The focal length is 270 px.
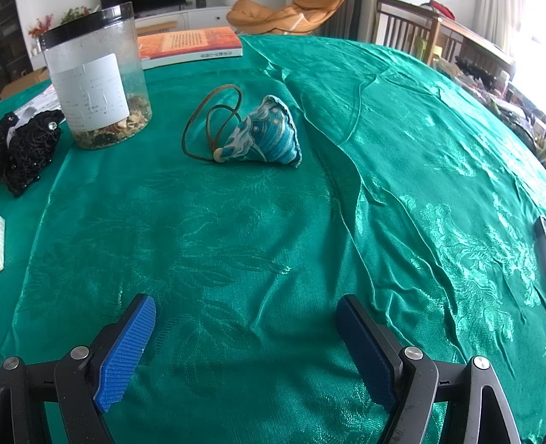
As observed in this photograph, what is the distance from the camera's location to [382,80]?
1.162 ft

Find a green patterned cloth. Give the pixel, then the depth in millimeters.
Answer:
(246,217), 161 millimeters

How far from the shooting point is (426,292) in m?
0.13

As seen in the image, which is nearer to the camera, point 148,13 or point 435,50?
point 435,50

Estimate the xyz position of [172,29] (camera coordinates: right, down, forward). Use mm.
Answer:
(-946, -1956, 2035)

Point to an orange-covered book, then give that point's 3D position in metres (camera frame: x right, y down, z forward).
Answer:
(189, 44), at (-0.129, -0.296, 0.355)

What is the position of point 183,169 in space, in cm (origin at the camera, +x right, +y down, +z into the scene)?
(-6.5, -3.9, 18.5)

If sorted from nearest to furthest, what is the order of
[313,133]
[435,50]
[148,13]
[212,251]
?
[212,251], [313,133], [435,50], [148,13]

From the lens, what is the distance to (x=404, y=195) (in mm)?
184

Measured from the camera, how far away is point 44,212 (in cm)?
15.0

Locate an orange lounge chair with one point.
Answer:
(290, 13)

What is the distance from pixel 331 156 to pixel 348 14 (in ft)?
8.78

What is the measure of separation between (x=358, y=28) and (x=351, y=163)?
2.67 meters

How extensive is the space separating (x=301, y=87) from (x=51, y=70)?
0.26 meters

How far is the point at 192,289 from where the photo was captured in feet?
0.42

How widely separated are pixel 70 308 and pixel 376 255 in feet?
0.59

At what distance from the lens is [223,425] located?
0.286ft

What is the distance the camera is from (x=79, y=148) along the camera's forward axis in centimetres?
20.1

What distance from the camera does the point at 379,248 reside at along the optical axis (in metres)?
0.15

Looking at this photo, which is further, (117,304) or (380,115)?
(380,115)
